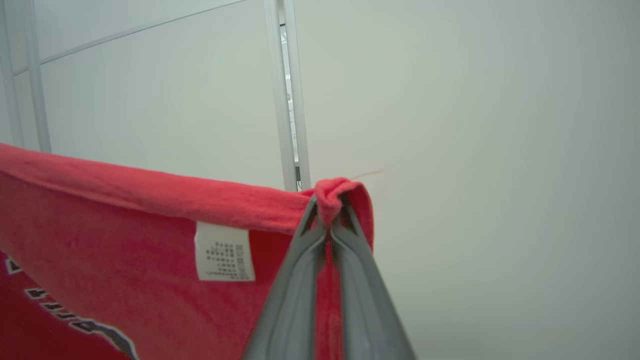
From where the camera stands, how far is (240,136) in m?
0.759

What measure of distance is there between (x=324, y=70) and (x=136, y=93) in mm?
623

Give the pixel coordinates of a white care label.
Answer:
(223, 251)

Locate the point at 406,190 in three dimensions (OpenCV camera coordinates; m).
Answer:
(0.246, 0.035, 0.686)

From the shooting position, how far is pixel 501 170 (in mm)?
635

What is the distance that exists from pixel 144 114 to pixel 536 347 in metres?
1.371

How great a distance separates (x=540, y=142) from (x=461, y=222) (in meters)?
0.285

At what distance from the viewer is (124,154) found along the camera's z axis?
0.834 meters

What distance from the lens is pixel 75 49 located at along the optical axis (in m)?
0.822

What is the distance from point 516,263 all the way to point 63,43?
5.293 ft

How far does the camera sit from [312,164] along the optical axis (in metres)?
0.731

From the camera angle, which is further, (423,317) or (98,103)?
(98,103)

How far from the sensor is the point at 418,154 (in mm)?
674

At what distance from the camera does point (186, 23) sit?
74.2 centimetres

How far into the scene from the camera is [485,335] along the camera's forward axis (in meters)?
0.667

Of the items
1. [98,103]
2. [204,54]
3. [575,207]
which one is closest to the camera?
[575,207]

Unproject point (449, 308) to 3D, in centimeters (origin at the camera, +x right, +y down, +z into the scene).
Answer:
(37.0, 36.9, 68.1)

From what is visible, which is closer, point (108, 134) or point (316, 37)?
point (316, 37)
